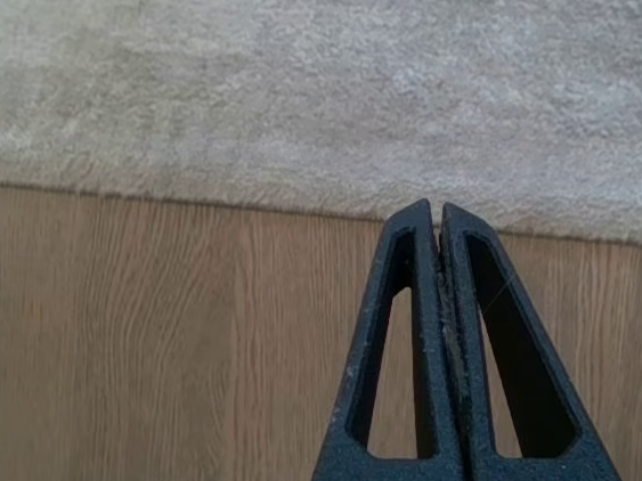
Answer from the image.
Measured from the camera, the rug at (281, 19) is 595 mm away.
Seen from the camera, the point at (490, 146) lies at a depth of 586 mm.
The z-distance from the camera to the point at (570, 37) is 576 mm.
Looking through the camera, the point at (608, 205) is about 579 mm away.
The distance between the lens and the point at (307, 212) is 605 mm.
